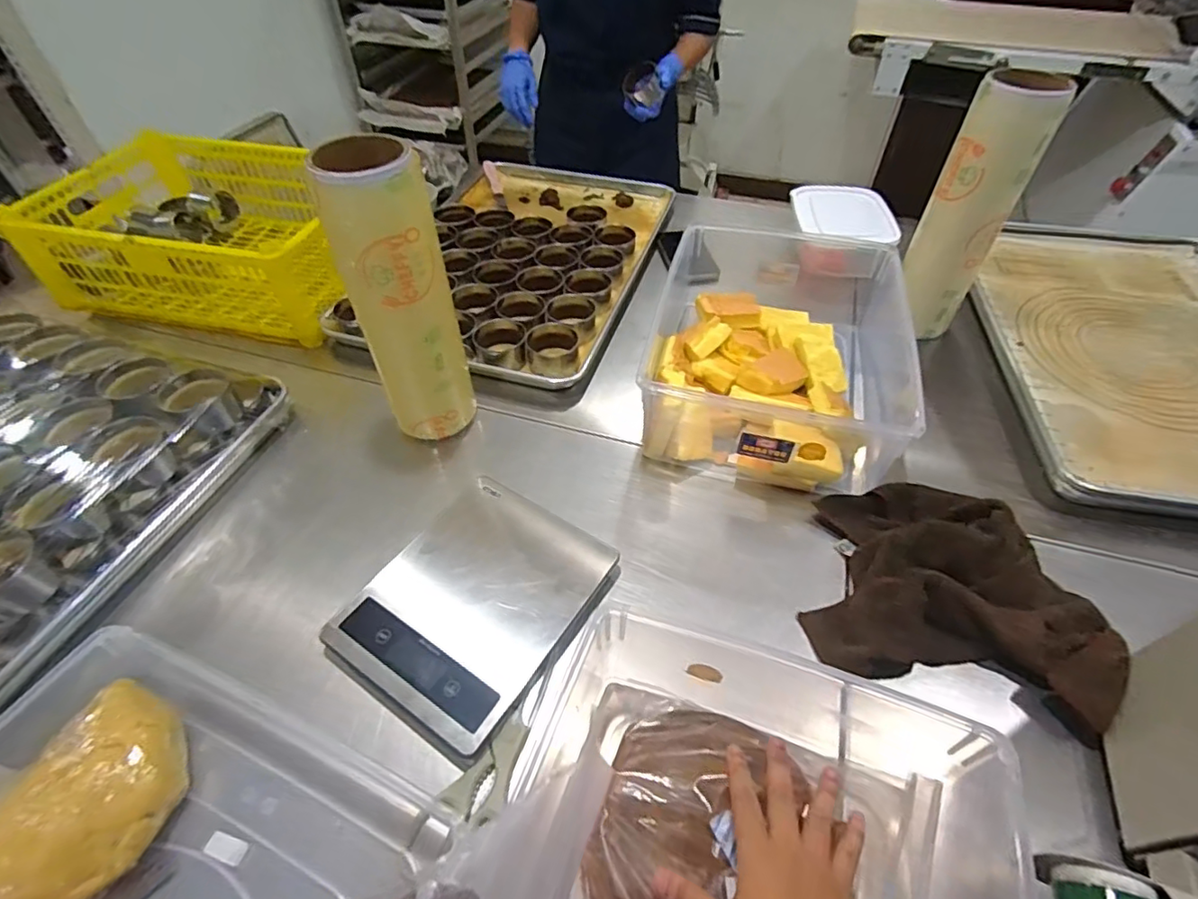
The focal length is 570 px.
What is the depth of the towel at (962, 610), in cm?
53.6
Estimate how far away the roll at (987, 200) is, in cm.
73.7
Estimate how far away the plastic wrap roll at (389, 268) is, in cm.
60.7
